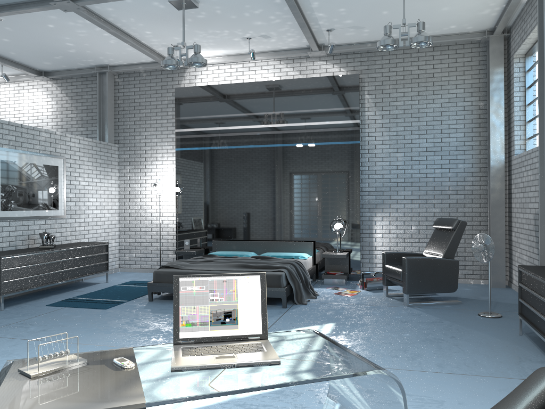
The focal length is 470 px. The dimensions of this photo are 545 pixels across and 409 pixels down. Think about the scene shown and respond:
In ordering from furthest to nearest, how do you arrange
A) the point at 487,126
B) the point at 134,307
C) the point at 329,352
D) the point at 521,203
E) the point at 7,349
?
the point at 487,126 → the point at 521,203 → the point at 134,307 → the point at 7,349 → the point at 329,352

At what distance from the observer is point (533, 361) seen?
151 inches

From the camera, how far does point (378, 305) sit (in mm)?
6040

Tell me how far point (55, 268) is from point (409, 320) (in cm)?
491

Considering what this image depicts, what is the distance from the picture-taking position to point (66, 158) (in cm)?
784

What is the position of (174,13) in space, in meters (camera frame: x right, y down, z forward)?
(-1.38, -2.69, 6.66)

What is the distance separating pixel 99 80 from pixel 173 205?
9.25ft

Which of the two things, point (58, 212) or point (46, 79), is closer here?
point (58, 212)

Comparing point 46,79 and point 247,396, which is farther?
point 46,79

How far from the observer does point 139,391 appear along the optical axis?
1449 mm

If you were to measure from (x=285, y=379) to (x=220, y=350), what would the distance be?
1.11 ft

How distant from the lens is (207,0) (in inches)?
245

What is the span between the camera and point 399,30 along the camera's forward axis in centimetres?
551

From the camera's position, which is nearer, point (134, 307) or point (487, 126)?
point (134, 307)

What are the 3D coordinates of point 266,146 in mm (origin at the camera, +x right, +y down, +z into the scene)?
(-99, -1034, 8374)

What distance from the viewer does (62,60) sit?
8.75 metres

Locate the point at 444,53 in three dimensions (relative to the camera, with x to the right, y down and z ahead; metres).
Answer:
(2.82, -2.48, 7.76)

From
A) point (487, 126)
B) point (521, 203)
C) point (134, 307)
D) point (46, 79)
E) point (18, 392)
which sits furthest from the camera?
point (46, 79)

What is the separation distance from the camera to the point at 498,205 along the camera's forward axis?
725 centimetres

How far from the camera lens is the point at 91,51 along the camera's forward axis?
8254mm

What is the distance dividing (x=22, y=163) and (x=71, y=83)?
3308mm

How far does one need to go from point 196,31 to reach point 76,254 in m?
3.91

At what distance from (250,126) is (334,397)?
22.1 ft
